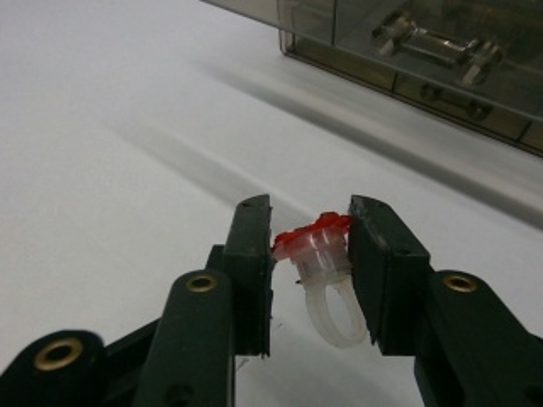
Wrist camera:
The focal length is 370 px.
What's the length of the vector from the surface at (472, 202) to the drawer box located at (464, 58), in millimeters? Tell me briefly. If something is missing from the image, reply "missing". The distance is about 88 mm.
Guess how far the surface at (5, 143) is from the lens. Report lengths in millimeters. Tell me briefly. Roughly 207 mm.
